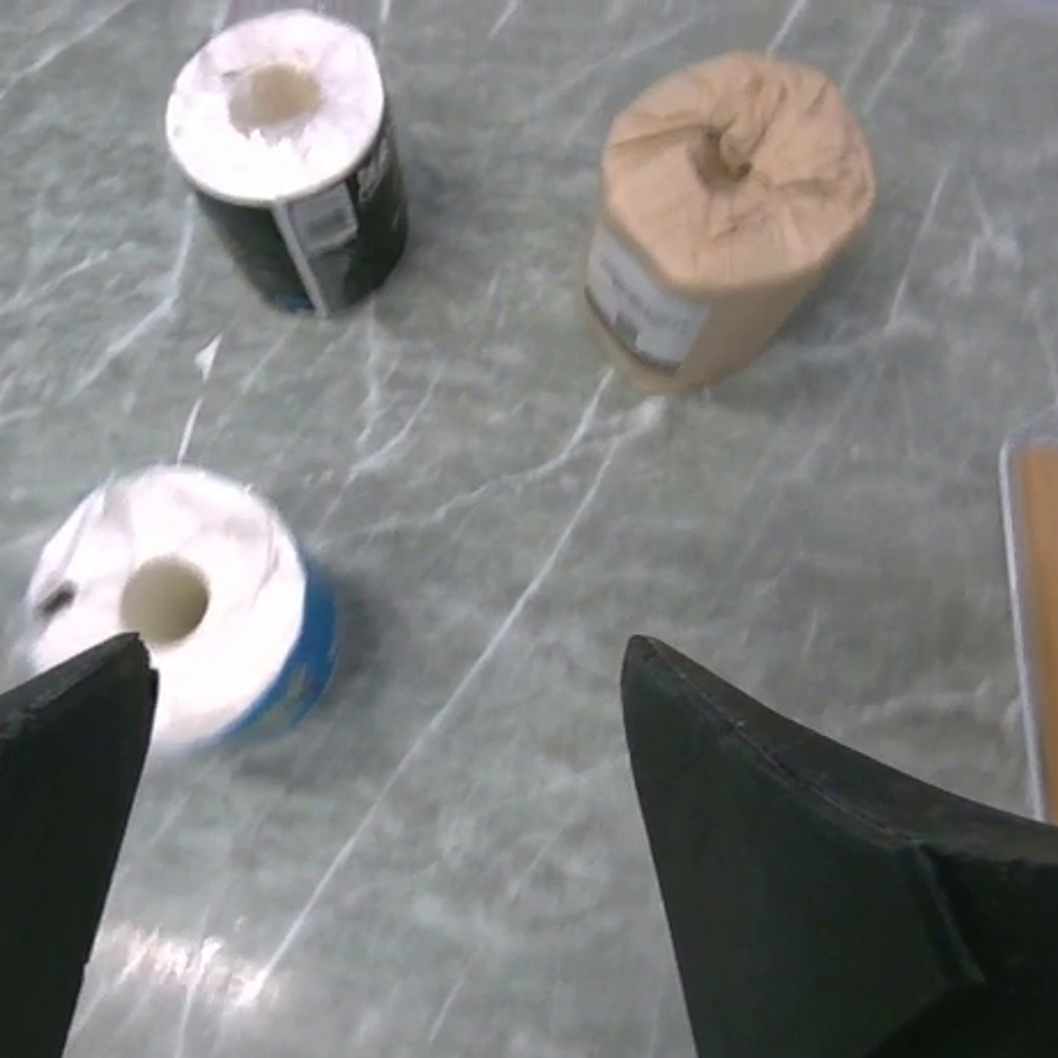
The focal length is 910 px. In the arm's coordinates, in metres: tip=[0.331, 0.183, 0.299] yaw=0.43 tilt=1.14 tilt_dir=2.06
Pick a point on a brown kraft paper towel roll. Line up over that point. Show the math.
Brown kraft paper towel roll: pixel (737, 166)
Spot straight below the gripper: (478, 742)
Gap right in the image ≈ 0.114 m
Gap up in the image ≈ 0.224 m
Image right, in the arm's axes = (cos(yaw), sin(yaw)) = (cos(0.43), sin(0.43)) = (0.909, 0.417)
Image up, in the arm's axes = (-sin(yaw), cos(yaw)) = (-0.417, 0.909)
Move = gap right × image right + gap up × image up = 0.114 × (0.909, 0.417) + 0.224 × (-0.417, 0.909) = (0.010, 0.251) m
New position = tip + move = (0.331, 0.183) + (0.010, 0.251) = (0.341, 0.434) m
Distance to move = √(0.010² + 0.251²) = 0.251 m
Lined up to begin with (within 0.02 m)? 0.251 ≥ 0.02, so no
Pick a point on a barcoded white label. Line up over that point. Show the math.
Barcoded white label: pixel (656, 323)
Spot straight below the gripper: (478, 742)
Gap right in the image ≈ 0.083 m
Gap up in the image ≈ 0.176 m
Image right, in the arm's axes = (cos(yaw), sin(yaw)) = (cos(0.43), sin(0.43)) = (0.909, 0.417)
Image up, in the arm's axes = (-sin(yaw), cos(yaw)) = (-0.417, 0.909)
Move = gap right × image right + gap up × image up = 0.083 × (0.909, 0.417) + 0.176 × (-0.417, 0.909) = (0.002, 0.195) m
New position = tip + move = (0.331, 0.183) + (0.002, 0.195) = (0.333, 0.378) m
Distance to move = √(0.002² + 0.195²) = 0.195 m
Lined up to begin with (within 0.02 m)? 0.195 ≥ 0.02, so no
